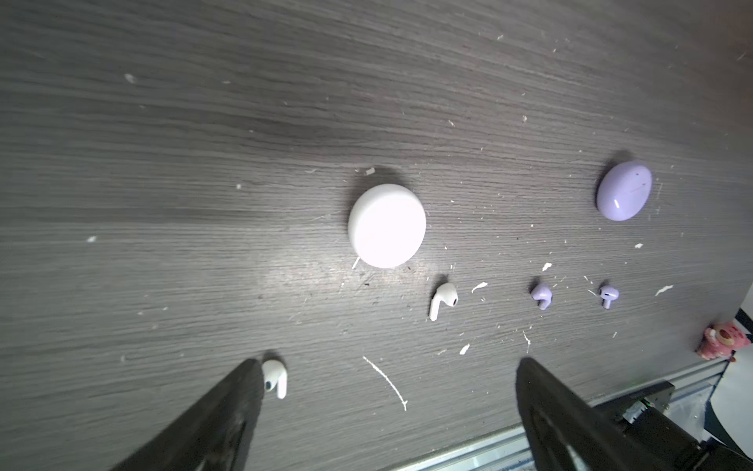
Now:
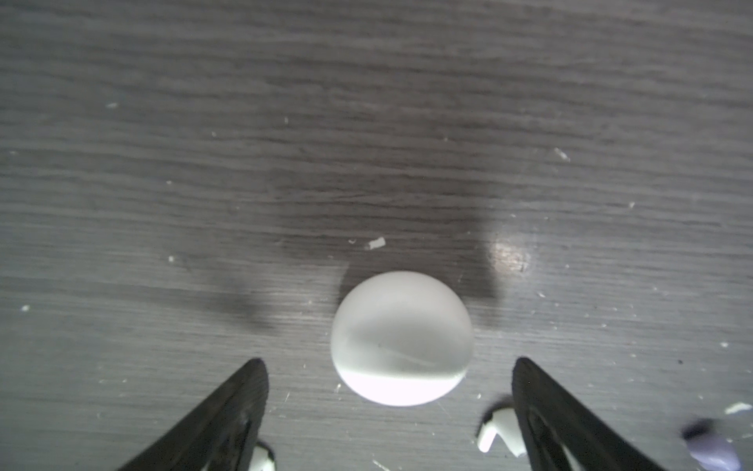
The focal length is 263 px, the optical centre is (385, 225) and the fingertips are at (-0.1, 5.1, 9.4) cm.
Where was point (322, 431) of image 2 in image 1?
[327, 333]
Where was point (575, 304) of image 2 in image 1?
[467, 205]
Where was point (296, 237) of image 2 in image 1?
[324, 168]
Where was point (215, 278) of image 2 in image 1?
[269, 199]
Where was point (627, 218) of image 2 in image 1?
[481, 155]
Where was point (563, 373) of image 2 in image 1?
[468, 253]
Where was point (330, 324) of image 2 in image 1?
[343, 226]
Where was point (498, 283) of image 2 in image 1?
[431, 195]
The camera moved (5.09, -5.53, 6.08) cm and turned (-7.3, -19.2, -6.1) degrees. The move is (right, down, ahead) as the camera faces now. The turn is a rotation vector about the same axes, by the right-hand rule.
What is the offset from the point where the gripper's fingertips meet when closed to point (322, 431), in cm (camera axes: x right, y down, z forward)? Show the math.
Match in image 1: (327, 333)
Lens distortion: small
Without the rotation = (327, 333) rotated by (7.3, 19.2, 6.1) degrees = (408, 292)
Parallax in y = 292 - 431 = -139 px
Pixels from centre = 292 - 225 = 67 px
Depth = (focal length * move down - pixels from centre * move ahead) / parallax = (263 * (-5.53) - 67 * 6.08) / (-139) = (-1454.39 - 407.36) / (-139) = -1861.75 / (-139) = 13.4 cm
Right of the camera ≈ -3.3 cm
Down from the camera ≈ 9.8 cm
From the fingertips = (right, down, depth) - fingertips = (-3.3, 9.8, 13.4) - (-0.1, 5.1, 9.4) = (-3.2, 4.7, 4.0) cm
Between the fingers? no
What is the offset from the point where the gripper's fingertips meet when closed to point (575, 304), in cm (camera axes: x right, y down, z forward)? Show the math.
Match in image 1: (467, 205)
Lens distortion: small
Without the rotation = (467, 205) rotated by (7.3, 19.2, 6.1) degrees = (587, 180)
Parallax in y = 180 - 304 = -124 px
Pixels from centre = 180 - 225 = -45 px
Depth = (focal length * move down - pixels from centre * move ahead) / parallax = (263 * (-5.53) - (-45) * 6.08) / (-124) = (-1454.39 - (-273.6)) / (-124) = -1180.79 / (-124) = 9.5 cm
Right of the camera ≈ 6.9 cm
Down from the camera ≈ 2.7 cm
From the fingertips = (right, down, depth) - fingertips = (6.9, 2.7, 9.5) - (-0.1, 5.1, 9.4) = (7.0, -2.4, 0.1) cm
Between the fingers? no
